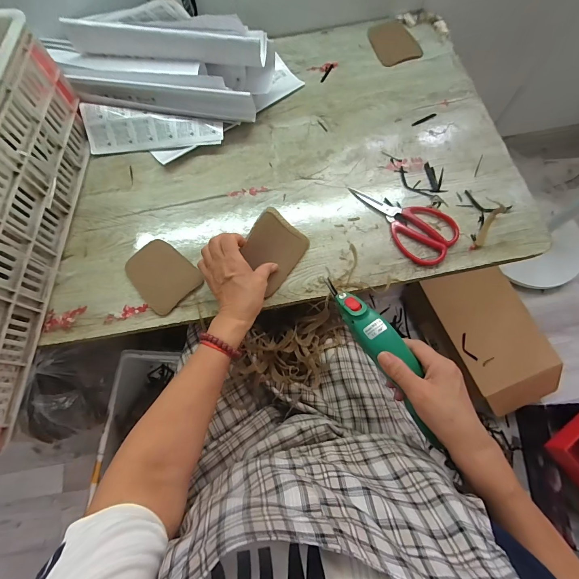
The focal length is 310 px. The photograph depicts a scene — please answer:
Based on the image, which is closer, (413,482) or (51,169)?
(413,482)

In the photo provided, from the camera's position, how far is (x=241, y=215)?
53.8 cm

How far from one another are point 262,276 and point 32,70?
46.7cm

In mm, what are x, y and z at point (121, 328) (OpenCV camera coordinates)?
(-255, 60, 475)

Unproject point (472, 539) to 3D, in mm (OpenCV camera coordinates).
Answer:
(125, 171, 214)

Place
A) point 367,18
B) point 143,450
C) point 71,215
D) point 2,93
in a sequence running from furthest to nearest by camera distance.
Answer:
1. point 367,18
2. point 71,215
3. point 2,93
4. point 143,450

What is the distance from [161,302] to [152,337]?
0.460 metres

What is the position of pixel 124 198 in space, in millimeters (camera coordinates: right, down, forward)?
(-301, -166, 570)

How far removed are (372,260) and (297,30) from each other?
1.914 feet

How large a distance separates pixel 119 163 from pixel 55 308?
0.291m

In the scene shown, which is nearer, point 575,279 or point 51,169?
point 51,169

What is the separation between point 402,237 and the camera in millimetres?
518

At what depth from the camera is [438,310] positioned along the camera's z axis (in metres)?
0.921

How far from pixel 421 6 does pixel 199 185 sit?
26.28 inches

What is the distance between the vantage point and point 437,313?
922 millimetres

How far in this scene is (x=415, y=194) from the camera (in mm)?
544

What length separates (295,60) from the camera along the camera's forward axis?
672mm

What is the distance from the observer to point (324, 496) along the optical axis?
222 mm

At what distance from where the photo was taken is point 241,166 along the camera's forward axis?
1.880 ft

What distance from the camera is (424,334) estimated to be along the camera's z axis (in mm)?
990

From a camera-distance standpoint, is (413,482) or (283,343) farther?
(283,343)

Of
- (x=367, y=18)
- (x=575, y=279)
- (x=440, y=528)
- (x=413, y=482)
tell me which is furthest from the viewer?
(x=575, y=279)

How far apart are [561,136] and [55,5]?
1.813 m
